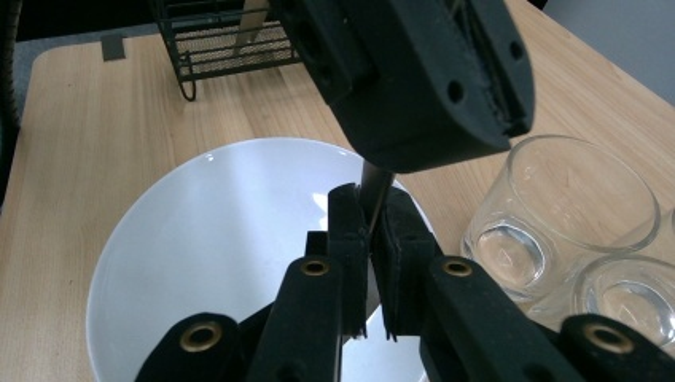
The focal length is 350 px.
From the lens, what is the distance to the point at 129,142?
0.931 feet

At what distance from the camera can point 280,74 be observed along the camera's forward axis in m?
0.35

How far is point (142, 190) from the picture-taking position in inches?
10.12

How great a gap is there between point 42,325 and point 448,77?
0.26m

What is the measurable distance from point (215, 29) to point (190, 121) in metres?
0.13

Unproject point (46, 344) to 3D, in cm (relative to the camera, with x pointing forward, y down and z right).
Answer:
(19.2, 8.6, -16.2)

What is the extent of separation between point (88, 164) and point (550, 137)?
0.32 m

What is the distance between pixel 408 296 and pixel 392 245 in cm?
1.2

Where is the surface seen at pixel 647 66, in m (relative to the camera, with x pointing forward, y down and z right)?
(1.223, -0.448, 1.110)

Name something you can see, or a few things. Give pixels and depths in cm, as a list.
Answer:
- plate [215, 239]: 22.7 cm
- fork [374, 180]: 8.4 cm

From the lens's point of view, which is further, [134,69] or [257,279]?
[134,69]

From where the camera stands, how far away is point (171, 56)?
28.1 cm

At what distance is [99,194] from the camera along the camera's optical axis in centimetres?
25.2

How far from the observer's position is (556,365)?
0.156 feet

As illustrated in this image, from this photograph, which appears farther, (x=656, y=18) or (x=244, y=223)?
(x=656, y=18)

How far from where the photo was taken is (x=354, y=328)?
0.08m

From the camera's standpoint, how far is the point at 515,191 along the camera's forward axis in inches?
6.60

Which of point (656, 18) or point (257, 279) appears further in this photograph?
point (656, 18)
